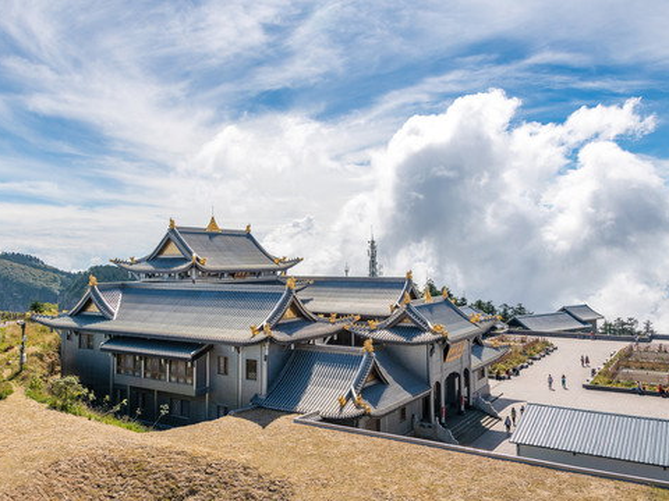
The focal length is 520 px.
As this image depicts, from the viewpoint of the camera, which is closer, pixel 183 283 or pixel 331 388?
pixel 331 388

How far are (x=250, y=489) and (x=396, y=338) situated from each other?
15725mm

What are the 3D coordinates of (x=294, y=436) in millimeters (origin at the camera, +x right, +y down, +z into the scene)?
(-1639, 7647, 21459)

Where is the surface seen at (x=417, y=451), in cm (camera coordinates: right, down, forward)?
(305, 746, 1945)

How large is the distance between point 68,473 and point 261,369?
37.4ft

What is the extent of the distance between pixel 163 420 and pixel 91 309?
416 inches

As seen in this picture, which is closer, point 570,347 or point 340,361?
point 340,361

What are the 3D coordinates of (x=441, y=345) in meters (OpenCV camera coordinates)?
(6.42, 5.79, 31.83)

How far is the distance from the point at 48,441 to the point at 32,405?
689 cm

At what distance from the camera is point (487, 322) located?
39.0m

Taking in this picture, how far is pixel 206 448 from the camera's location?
19192mm

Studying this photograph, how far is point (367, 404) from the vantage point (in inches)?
969

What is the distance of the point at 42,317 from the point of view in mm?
35615

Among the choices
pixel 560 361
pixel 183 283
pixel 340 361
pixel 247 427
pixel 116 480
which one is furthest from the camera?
pixel 560 361

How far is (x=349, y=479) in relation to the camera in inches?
674

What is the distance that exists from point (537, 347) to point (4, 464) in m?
55.2

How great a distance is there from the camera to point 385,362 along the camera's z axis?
1187 inches

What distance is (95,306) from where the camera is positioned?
35.3 metres

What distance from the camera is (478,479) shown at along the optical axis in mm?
16979

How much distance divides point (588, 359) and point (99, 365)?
46.3m

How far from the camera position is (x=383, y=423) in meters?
26.5

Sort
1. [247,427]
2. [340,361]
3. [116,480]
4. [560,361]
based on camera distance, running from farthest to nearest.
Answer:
[560,361] > [340,361] > [247,427] > [116,480]
